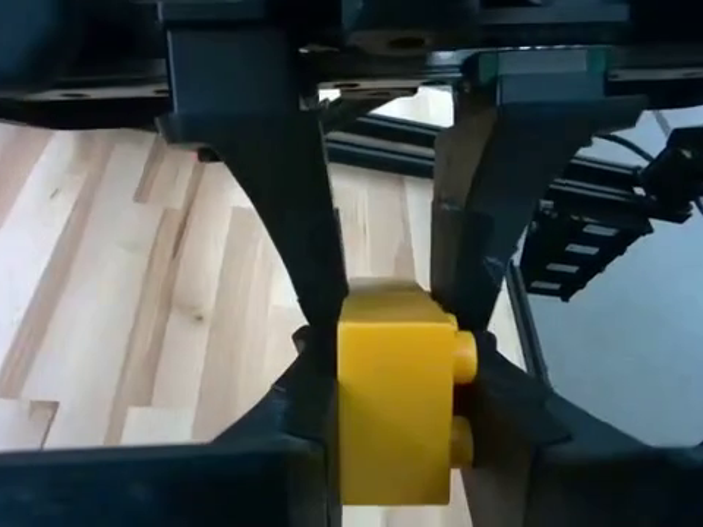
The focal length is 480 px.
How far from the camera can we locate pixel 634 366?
60.26 inches

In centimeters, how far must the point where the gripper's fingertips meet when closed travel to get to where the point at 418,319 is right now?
2.8

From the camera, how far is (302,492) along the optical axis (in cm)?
4.6

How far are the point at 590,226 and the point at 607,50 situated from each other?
1.818 ft

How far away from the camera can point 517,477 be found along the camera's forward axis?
6.6cm

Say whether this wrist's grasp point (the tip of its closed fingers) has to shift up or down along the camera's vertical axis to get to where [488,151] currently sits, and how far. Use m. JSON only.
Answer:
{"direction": "up", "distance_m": 0.041}

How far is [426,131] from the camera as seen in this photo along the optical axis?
1.837ft

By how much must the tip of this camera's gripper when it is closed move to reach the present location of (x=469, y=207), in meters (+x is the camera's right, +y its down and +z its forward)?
(0.013, -0.032, -0.011)

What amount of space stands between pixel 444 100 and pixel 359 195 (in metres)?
0.228

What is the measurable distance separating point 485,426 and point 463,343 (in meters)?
0.016

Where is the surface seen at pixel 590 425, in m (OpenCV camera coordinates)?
(0.033, 0.022, 0.064)

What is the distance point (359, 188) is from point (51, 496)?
0.479m

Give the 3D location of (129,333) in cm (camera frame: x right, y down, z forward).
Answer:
(-16.6, 5.2, 35.6)

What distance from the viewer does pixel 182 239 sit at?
1.366ft

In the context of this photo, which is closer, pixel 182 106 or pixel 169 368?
pixel 182 106

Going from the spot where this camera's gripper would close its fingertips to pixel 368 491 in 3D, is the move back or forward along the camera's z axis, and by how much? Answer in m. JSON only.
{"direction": "back", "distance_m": 0.029}

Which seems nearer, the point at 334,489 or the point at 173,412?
the point at 334,489

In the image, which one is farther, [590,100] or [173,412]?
[173,412]

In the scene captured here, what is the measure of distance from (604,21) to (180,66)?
0.080 meters

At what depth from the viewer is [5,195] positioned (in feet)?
1.316

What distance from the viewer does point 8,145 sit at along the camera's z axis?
16.97 inches

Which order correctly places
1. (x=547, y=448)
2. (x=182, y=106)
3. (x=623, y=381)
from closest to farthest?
(x=547, y=448), (x=182, y=106), (x=623, y=381)

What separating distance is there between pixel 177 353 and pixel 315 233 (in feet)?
0.964

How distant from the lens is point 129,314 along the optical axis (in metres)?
0.365

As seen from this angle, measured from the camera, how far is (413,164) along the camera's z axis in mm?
529

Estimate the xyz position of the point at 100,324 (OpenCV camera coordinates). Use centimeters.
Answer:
(-18.7, 4.5, 35.4)

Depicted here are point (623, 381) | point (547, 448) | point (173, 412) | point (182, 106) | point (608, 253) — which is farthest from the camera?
point (623, 381)
